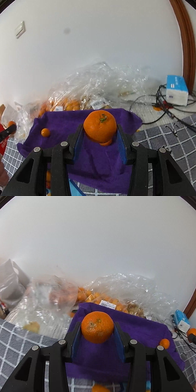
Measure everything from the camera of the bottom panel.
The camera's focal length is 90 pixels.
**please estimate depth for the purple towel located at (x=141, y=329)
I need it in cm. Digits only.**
28.8

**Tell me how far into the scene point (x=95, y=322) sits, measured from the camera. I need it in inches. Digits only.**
3.9

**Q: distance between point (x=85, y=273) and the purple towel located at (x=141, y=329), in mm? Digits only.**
314

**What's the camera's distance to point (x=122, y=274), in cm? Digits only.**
31.9

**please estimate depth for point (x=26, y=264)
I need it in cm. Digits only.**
36.4

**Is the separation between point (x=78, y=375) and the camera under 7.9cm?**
no

